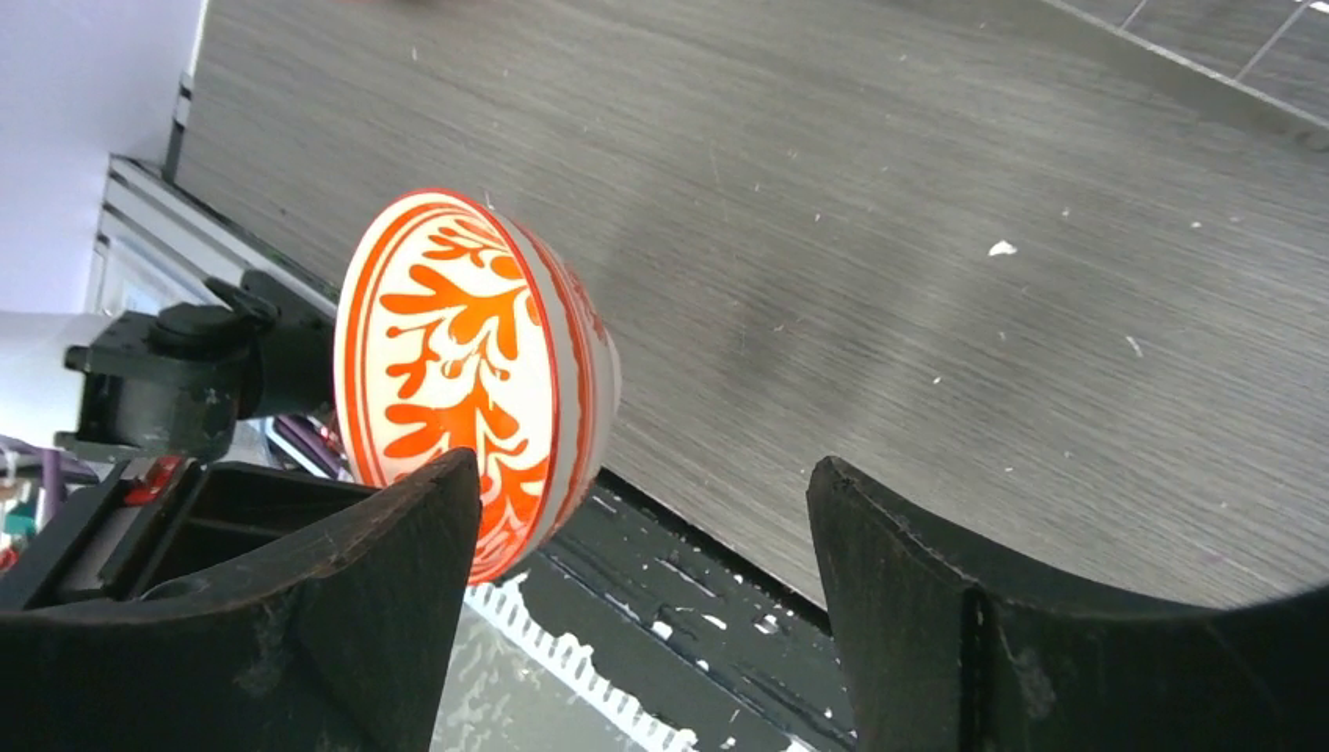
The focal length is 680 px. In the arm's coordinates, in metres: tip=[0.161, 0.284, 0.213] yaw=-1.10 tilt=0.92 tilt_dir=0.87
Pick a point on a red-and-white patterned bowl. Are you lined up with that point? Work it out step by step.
Red-and-white patterned bowl: at (477, 356)
Spot straight below the gripper: (838, 401)
Error right in the picture ≈ -0.096 m
Error up in the picture ≈ 0.024 m
Picture right, in the arm's axes = (cos(yaw), sin(yaw)) = (cos(-1.10), sin(-1.10)) = (0.454, -0.891)
Picture up, in the arm's axes = (-sin(yaw), cos(yaw)) = (0.891, 0.454)
Move = error right × picture right + error up × picture up = -0.096 × (0.454, -0.891) + 0.024 × (0.891, 0.454) = (-0.022, 0.096) m
Target = tip + move = (0.161, 0.284) + (-0.022, 0.096) = (0.139, 0.380) m
Distance to move = √((-0.022)² + 0.096²) = 0.098 m
Lined up (within 0.02 m)? 0.098 ≥ 0.02, so no
